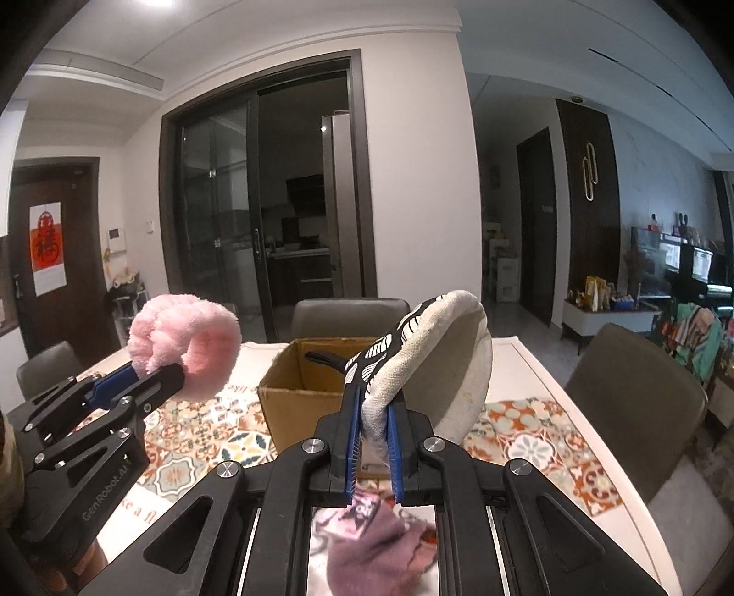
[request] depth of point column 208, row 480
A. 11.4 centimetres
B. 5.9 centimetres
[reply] B
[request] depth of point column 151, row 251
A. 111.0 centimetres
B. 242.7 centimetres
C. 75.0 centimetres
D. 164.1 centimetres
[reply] D
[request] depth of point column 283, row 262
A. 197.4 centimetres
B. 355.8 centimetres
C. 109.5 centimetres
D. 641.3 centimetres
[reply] B
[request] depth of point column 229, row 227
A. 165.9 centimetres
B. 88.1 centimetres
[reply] A
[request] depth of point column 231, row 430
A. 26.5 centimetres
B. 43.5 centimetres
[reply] B
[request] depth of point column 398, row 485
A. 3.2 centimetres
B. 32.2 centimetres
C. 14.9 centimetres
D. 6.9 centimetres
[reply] D
